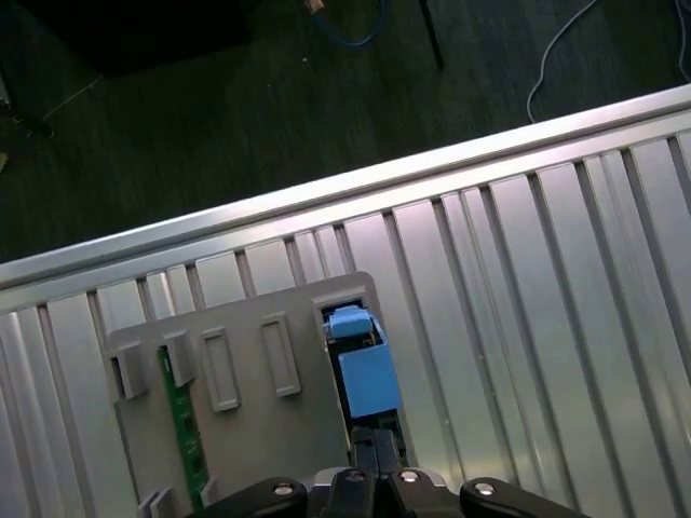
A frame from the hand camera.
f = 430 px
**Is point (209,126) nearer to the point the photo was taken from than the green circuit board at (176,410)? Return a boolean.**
false

